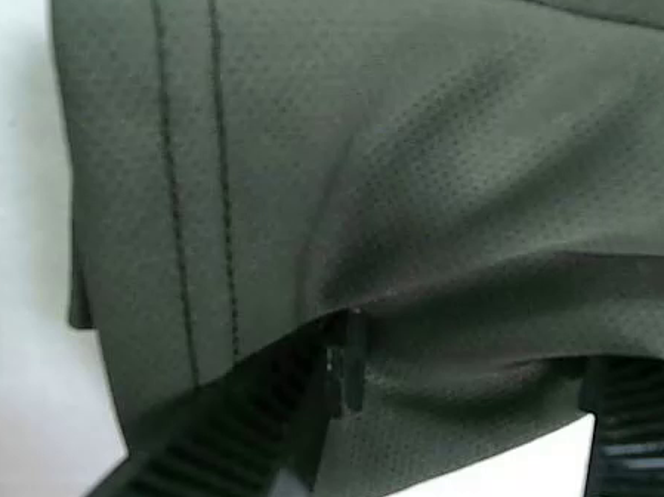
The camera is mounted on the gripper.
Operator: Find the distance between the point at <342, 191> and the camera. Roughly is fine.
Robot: 0.10 m from the camera.
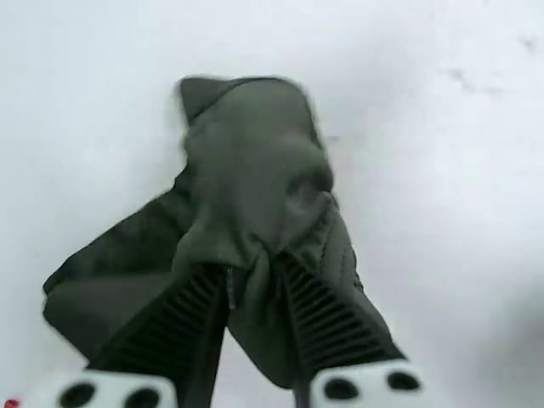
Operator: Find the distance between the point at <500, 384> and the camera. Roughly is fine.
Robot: 0.27 m from the camera.
